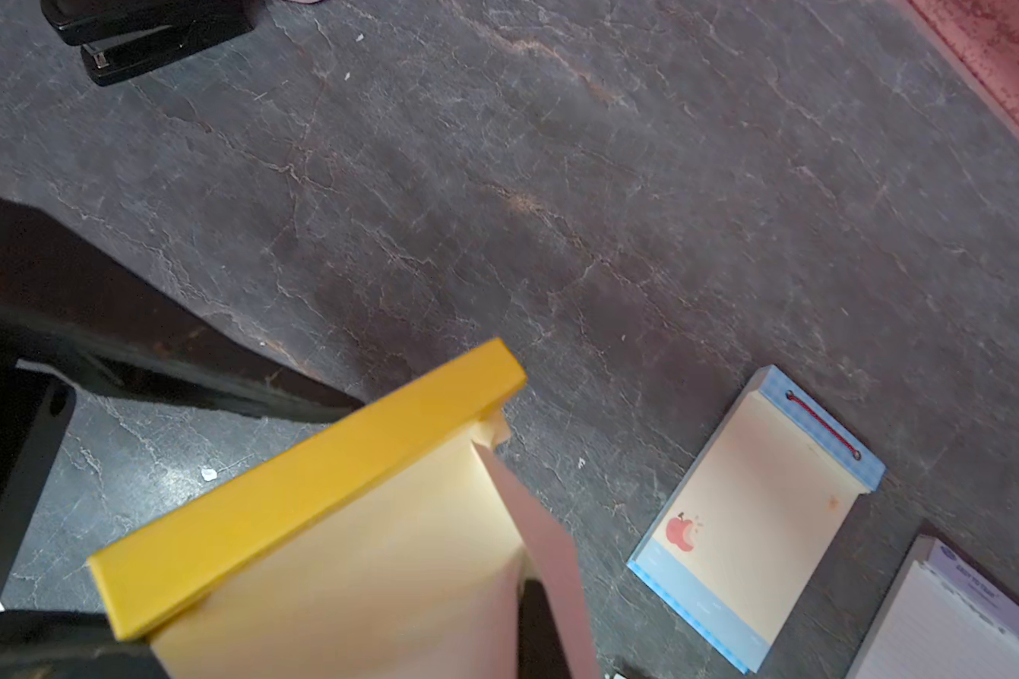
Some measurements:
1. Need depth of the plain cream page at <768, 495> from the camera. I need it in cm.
31.8cm
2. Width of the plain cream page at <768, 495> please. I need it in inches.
3.6in
